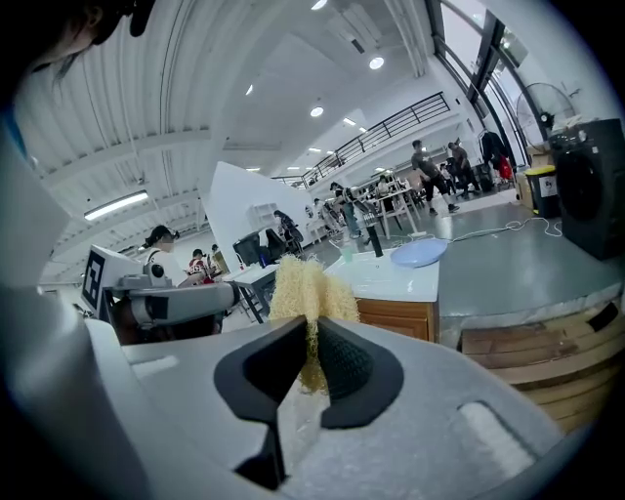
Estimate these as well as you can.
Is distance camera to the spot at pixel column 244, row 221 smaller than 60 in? No
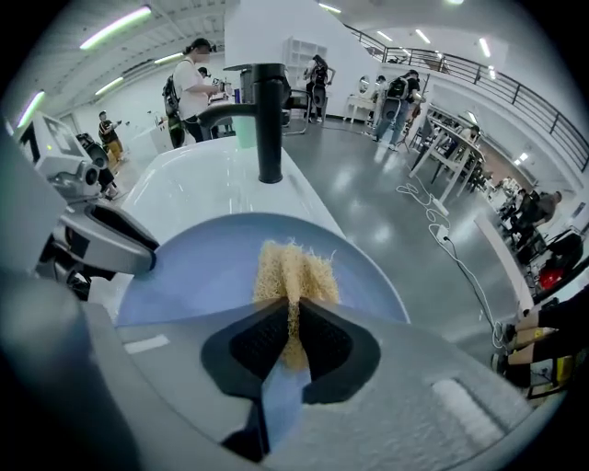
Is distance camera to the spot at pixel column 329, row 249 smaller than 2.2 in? No
